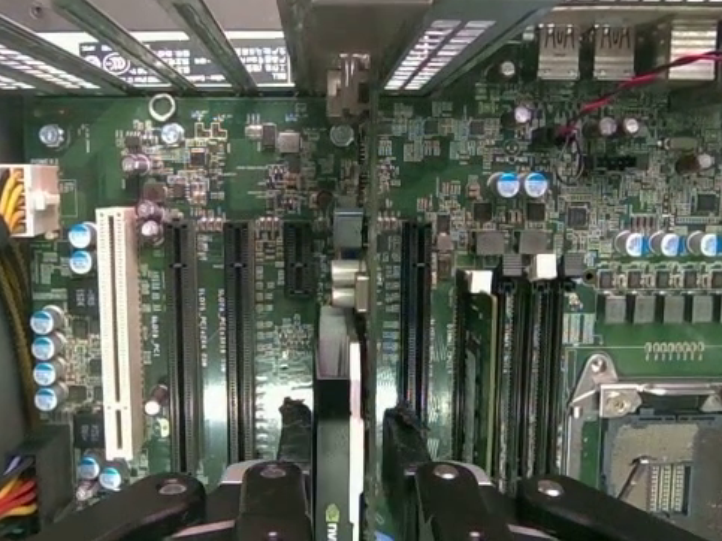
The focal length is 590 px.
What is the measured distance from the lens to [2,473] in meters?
0.20

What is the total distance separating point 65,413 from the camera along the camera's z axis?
20.6 centimetres

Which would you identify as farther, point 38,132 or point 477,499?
point 38,132

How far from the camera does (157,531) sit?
3.57 inches

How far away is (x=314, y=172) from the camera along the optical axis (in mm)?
203

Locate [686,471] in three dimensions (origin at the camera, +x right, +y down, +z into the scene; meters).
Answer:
(0.119, 0.074, 0.226)

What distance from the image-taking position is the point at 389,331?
21.1cm

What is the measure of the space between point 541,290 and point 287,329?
0.09 metres

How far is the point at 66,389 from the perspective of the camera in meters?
0.20

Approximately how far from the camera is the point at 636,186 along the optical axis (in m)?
0.21

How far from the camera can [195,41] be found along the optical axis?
0.13 metres

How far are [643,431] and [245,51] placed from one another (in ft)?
0.62

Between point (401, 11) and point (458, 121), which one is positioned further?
point (458, 121)

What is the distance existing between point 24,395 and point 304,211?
0.12 meters

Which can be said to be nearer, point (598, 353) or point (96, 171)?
point (96, 171)

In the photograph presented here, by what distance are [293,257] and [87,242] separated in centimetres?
7.0

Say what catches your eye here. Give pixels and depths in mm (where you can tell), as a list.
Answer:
- open processor socket (676, 453): 225 mm
- gpu (340, 369)
- green motherboard (233, 162): 200 mm

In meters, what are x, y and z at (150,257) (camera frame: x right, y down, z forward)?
(-0.073, -0.004, 0.201)
